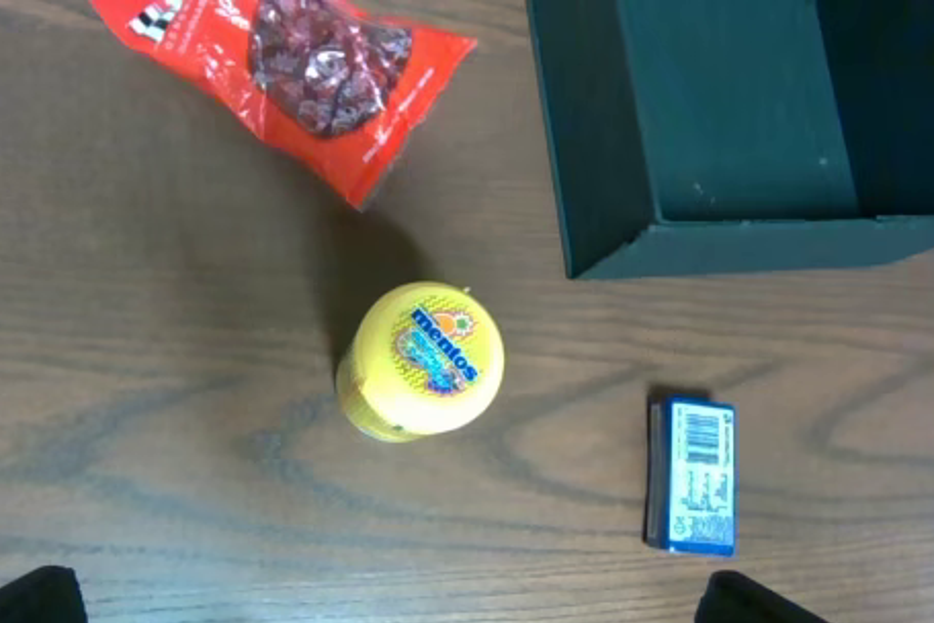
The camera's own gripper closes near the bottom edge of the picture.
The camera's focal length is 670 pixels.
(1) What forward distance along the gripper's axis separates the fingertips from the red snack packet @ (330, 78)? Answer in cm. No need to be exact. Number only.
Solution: 28
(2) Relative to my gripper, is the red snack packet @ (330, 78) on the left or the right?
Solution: left
